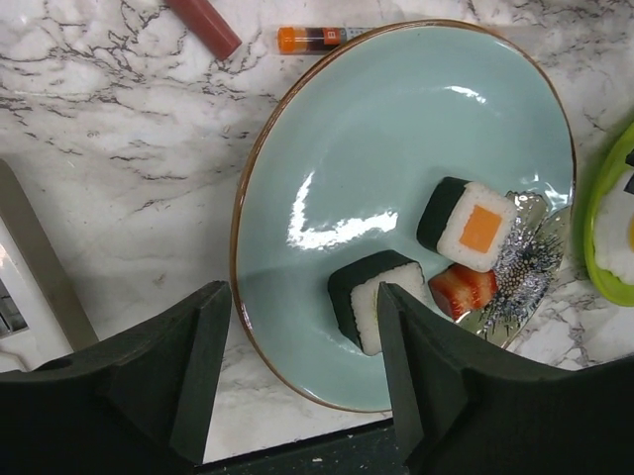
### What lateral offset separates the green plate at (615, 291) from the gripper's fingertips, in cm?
22.4 centimeters right.

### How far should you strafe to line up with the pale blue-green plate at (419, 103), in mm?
56 millimeters right.

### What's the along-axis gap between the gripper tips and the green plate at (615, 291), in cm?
Around 7.2 centimeters.

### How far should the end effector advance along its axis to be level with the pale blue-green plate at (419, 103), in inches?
Around 3.8 inches.

